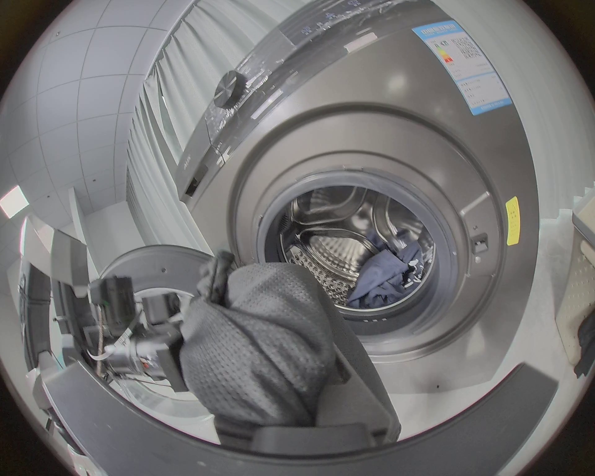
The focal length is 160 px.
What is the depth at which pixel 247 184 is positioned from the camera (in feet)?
0.808

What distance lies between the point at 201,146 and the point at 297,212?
1.258 feet

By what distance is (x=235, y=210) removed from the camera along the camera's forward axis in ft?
0.939

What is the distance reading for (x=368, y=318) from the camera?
0.311 metres

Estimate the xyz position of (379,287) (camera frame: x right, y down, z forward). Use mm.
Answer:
(189, 115, 341)

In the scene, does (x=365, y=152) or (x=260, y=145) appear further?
(x=260, y=145)

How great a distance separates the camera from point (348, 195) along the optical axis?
0.447m

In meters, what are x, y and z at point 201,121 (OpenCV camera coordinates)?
(-0.175, -0.213, 0.226)

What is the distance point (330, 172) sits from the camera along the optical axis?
0.576ft

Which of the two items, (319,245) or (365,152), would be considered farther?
(319,245)

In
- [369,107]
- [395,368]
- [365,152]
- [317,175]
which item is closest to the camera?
[369,107]

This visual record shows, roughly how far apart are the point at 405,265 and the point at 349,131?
1.051 feet

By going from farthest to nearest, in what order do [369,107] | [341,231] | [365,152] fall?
[341,231] → [365,152] → [369,107]

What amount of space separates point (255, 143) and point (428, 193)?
8.58 inches

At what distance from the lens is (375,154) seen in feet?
0.490

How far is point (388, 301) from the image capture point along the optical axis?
1.027ft

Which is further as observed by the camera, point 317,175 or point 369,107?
point 317,175

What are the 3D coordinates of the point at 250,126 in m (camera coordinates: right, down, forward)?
(-0.064, -0.151, 0.187)

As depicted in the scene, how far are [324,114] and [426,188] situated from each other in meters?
0.134

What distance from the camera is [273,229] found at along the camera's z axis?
284 mm

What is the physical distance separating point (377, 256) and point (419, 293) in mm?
202

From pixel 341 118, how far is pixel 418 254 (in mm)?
405

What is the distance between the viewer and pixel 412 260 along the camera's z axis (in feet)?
1.228
